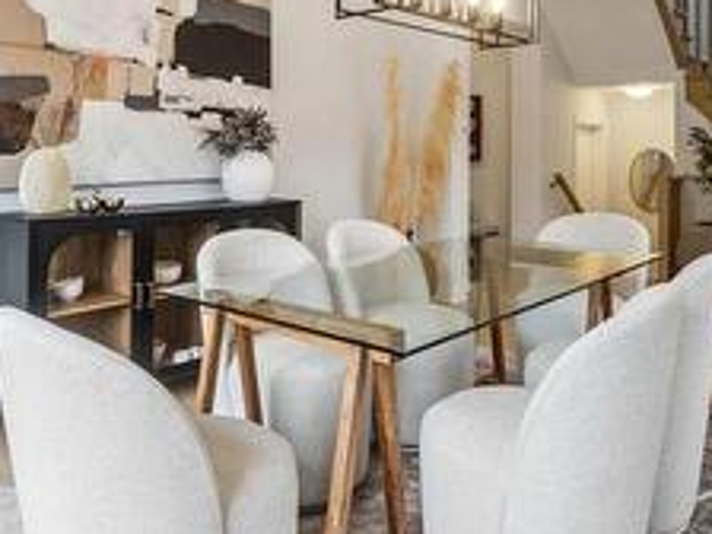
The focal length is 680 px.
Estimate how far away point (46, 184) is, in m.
2.656
